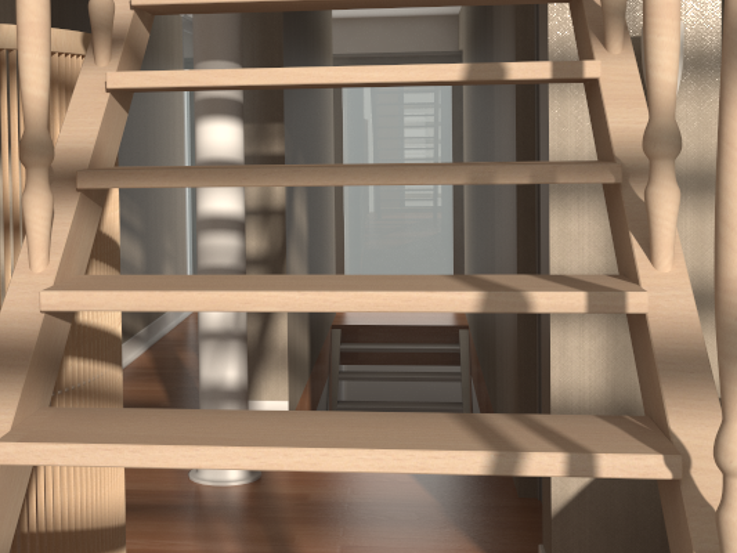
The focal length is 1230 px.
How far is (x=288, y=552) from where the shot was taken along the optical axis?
13.8 feet

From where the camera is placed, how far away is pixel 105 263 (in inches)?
110

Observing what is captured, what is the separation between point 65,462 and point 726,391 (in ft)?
2.64

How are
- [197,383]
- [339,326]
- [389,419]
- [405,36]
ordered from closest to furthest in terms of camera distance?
[389,419] → [197,383] → [339,326] → [405,36]

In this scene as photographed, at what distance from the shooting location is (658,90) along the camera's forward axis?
178 cm

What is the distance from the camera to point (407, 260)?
34.9ft

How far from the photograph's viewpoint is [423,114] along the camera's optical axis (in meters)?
10.5

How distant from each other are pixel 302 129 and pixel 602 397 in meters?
3.51

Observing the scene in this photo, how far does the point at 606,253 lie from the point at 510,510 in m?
1.45

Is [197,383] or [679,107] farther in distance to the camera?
[197,383]

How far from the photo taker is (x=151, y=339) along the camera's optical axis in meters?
8.38

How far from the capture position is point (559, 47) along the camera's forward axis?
354cm

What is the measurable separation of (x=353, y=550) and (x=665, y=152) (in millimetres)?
2737

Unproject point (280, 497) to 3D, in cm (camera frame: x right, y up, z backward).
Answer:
(-35, -86, -484)

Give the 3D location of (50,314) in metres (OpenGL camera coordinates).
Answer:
(-0.48, -0.06, -1.82)

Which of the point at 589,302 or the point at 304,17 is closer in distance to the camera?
the point at 589,302

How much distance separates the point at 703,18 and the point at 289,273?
2974 millimetres

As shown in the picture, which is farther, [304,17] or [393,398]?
[393,398]

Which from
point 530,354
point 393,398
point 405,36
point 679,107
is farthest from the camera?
point 393,398

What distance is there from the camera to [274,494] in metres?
4.88

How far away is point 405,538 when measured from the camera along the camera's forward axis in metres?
4.38

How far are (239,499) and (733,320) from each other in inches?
143

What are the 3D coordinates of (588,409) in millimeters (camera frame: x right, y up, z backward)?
(628, -380, -3661)
